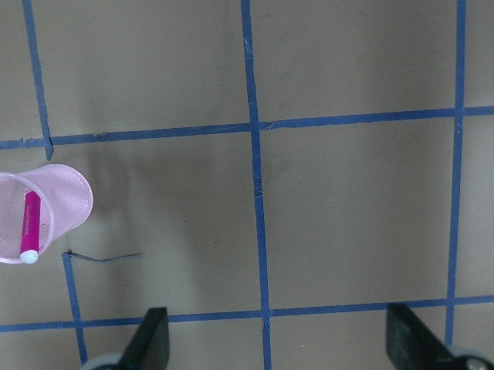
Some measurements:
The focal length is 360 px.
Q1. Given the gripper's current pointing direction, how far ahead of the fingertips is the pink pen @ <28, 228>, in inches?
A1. 7.5 inches

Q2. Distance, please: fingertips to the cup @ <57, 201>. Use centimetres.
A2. 28.4 centimetres

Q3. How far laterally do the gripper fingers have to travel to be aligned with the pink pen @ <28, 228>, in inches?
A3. 9.0 inches left

